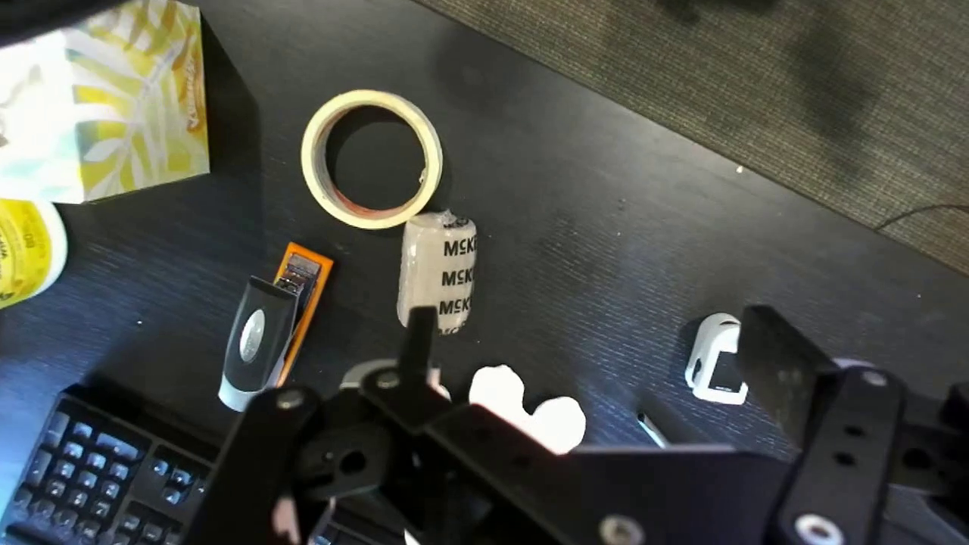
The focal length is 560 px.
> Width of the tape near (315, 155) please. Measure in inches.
3.7 in
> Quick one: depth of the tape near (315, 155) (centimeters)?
37.9 cm
